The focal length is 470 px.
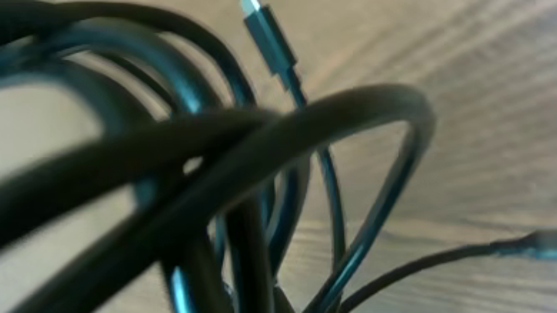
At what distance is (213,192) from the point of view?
7.0 cm

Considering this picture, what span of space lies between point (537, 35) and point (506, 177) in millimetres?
72

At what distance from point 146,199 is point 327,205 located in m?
0.29

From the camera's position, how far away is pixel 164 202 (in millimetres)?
68

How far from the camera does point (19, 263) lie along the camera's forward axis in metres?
0.78

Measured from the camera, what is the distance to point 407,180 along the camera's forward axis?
283mm

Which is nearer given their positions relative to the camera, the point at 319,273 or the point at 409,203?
the point at 409,203

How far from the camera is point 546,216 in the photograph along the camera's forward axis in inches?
9.10

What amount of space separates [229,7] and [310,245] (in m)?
0.23

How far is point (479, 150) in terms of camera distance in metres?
0.25

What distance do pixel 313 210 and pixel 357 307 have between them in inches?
3.07

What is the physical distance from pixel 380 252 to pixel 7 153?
2.443 ft

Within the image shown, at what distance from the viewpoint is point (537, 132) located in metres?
0.23

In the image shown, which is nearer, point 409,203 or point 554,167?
point 554,167

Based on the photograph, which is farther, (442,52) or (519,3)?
(442,52)

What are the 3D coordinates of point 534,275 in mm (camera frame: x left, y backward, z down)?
(-128, -240, 59)

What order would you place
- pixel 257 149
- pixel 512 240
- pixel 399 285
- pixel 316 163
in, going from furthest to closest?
pixel 316 163 → pixel 399 285 → pixel 512 240 → pixel 257 149

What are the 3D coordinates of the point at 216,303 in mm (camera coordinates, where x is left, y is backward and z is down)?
(9, -67, 21)

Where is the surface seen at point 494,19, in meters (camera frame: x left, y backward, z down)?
(-0.110, -0.237, -0.070)

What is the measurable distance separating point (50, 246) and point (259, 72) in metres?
0.60

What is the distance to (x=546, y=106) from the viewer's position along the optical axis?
0.734 feet

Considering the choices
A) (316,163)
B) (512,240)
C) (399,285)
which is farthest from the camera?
(316,163)

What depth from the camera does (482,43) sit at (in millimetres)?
244
